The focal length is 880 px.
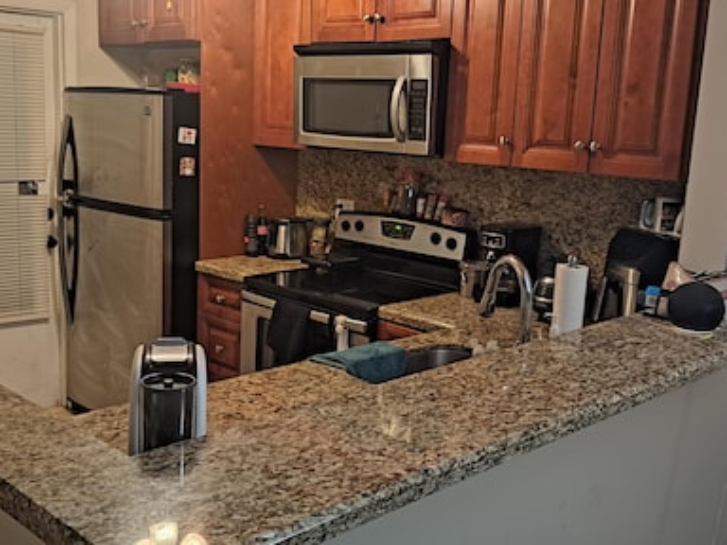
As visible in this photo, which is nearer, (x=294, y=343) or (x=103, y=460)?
(x=103, y=460)

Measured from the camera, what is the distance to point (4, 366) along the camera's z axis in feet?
14.2

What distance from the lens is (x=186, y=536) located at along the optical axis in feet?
3.25

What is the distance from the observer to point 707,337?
1.98 metres

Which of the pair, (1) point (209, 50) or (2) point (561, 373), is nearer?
(2) point (561, 373)

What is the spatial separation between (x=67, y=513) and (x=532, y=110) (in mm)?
2285

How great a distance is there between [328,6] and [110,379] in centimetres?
198

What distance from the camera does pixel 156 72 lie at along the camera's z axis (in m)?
4.53

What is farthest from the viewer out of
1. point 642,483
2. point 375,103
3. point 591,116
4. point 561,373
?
point 375,103

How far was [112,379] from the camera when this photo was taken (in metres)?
4.11

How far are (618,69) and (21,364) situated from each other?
3.20m

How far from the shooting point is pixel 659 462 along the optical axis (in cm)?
209

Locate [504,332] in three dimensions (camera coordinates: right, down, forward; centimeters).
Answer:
(44, 19, 277)

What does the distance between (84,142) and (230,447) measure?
10.1 feet

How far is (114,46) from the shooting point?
4.33 metres

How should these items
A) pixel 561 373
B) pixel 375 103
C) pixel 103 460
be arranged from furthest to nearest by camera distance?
pixel 375 103 → pixel 561 373 → pixel 103 460

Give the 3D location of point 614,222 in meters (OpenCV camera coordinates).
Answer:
(0.89, -0.18, 3.14)

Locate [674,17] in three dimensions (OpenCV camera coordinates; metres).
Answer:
(0.90, -0.74, 2.56)

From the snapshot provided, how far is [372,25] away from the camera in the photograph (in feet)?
11.0

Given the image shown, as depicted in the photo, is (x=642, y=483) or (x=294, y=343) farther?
(x=294, y=343)

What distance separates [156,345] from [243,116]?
2.61 meters

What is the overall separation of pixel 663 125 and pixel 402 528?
5.64 ft

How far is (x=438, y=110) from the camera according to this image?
10.3 ft
